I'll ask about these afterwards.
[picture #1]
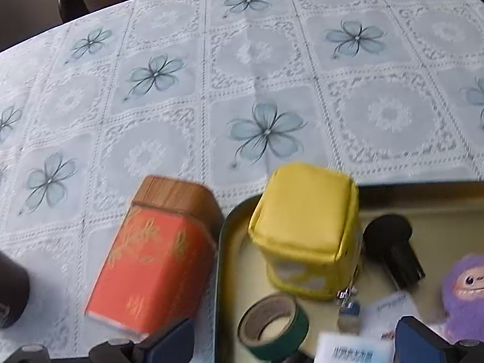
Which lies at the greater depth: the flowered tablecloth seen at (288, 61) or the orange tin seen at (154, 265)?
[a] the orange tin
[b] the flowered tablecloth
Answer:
[b] the flowered tablecloth
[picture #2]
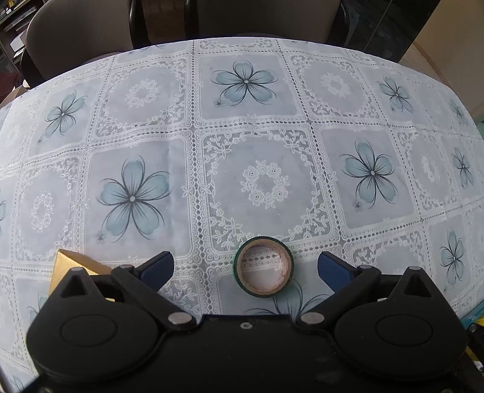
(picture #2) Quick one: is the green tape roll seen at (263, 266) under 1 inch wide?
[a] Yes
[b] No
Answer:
[b] No
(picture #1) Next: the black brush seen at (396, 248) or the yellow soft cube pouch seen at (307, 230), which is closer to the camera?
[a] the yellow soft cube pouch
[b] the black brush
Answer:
[a] the yellow soft cube pouch
